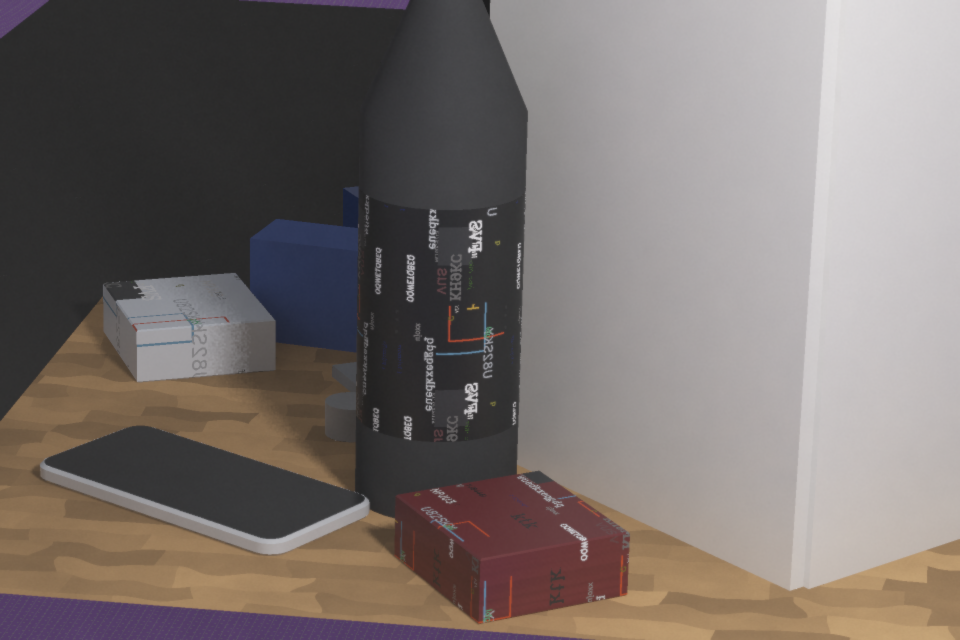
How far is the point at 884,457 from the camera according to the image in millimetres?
1335

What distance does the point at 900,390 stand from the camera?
4.362 ft

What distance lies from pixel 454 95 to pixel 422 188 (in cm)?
4.4

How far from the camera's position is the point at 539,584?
50.74 inches

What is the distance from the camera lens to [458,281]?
1.350 m

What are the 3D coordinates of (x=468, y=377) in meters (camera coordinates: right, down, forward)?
(-0.005, 0.026, 1.366)

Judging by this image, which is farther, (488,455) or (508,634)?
(508,634)

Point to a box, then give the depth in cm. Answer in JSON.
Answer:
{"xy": [511, 546], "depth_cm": 128.5}

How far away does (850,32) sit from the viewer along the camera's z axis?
124.8 cm

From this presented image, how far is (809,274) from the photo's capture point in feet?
4.189

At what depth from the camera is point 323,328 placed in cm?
161.1

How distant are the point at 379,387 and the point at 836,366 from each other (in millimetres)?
214

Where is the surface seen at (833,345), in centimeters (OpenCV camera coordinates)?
(15.2, 1.1, 129.3)

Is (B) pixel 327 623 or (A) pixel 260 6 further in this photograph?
(B) pixel 327 623

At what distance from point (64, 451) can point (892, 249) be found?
411mm

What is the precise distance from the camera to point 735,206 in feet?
4.281

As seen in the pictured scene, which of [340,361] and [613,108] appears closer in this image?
[613,108]

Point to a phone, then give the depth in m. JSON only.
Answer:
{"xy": [206, 489], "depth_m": 1.397}

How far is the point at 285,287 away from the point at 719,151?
1.222 feet
